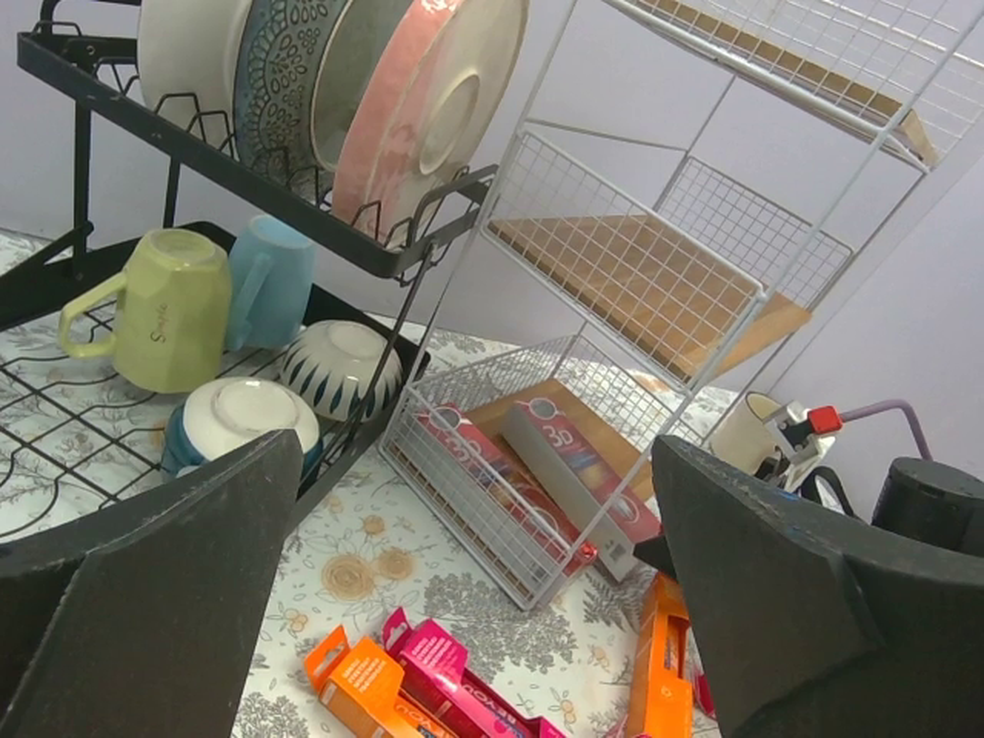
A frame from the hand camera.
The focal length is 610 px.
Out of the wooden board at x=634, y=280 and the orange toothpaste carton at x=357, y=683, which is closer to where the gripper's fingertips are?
the orange toothpaste carton
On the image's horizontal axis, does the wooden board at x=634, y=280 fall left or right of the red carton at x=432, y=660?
right
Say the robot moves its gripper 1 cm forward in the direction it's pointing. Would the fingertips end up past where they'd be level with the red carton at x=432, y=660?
no
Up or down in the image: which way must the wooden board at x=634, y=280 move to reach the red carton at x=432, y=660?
down
